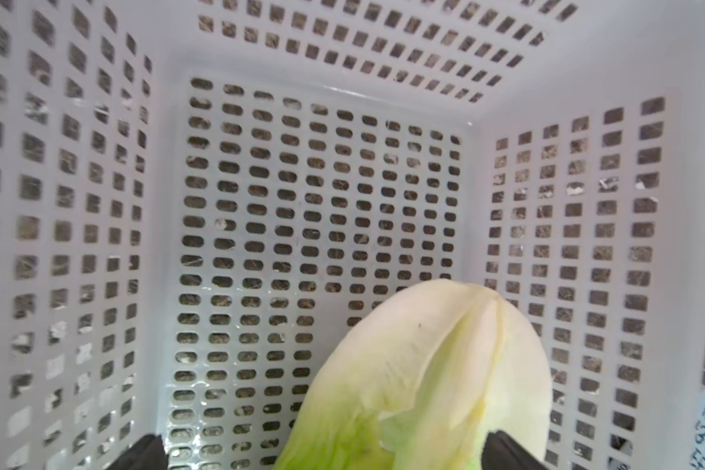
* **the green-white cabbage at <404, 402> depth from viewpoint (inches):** 5.4
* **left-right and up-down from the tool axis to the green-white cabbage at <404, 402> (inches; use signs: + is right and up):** (1.4, -0.9)
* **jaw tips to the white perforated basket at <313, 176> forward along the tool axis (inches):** 5.1
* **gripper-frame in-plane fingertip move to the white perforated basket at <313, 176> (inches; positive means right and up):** (-0.1, 1.8)
